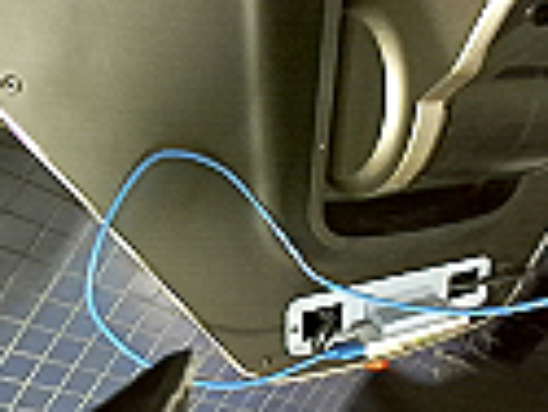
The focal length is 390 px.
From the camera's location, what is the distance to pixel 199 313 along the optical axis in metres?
0.289

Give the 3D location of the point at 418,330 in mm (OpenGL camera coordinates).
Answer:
(124, -108, -342)

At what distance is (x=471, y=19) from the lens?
0.582 feet

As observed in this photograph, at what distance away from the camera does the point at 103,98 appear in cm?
22.7

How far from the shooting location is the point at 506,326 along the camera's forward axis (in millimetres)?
1048

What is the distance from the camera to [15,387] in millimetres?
602

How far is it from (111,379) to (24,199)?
0.357 metres

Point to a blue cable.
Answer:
(221,168)

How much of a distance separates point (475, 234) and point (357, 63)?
235 mm

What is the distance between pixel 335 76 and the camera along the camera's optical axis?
248mm

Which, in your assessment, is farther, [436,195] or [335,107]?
[436,195]

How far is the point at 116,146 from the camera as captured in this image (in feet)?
0.775

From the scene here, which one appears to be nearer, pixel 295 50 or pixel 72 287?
pixel 295 50

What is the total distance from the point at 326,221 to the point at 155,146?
0.461ft

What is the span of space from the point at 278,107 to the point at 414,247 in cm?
18.5

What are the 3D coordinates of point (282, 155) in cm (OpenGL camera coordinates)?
(0.6, 3.5, -27.2)

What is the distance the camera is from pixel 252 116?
0.868 ft
